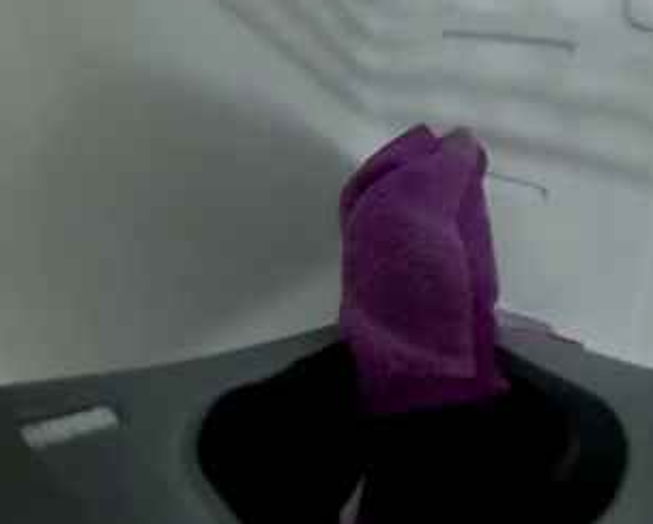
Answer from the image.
distance camera to the point at x=495, y=63: 10 centimeters
distance from camera to the point at x=505, y=355: 8 centimeters
range to the point at x=482, y=3: 9 centimeters
Distance (the point at x=495, y=63, the point at x=200, y=134): 12 centimeters
depth of the point at x=222, y=243: 14 centimeters
estimated 3D distance, the point at x=482, y=3 to the point at x=318, y=284: 16 centimeters
